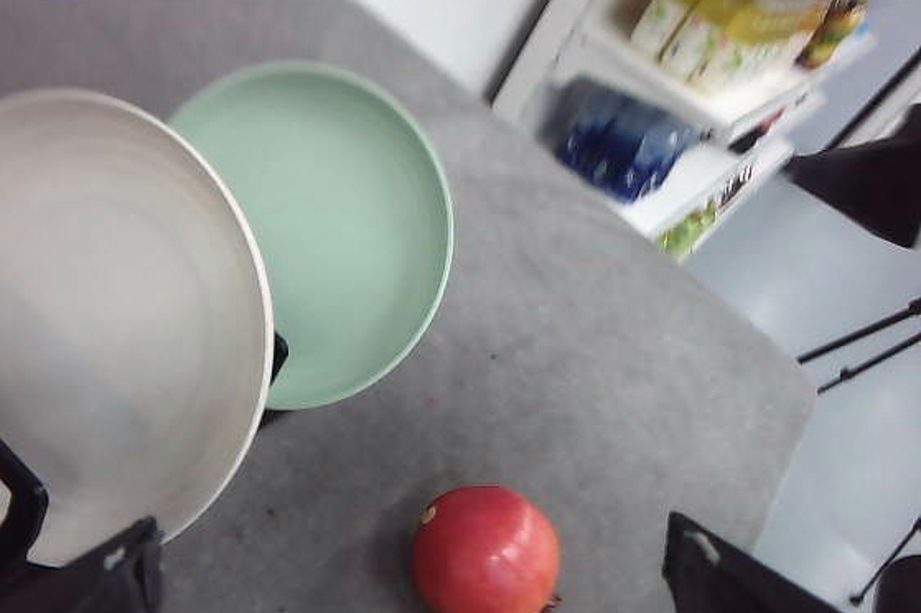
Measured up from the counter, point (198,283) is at 13.3 cm.
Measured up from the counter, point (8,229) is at 9.6 cm.
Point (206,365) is 11.0 cm above the counter.
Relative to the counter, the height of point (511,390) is 0.0 cm.
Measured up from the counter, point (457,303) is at 0.0 cm.
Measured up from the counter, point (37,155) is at 13.3 cm.
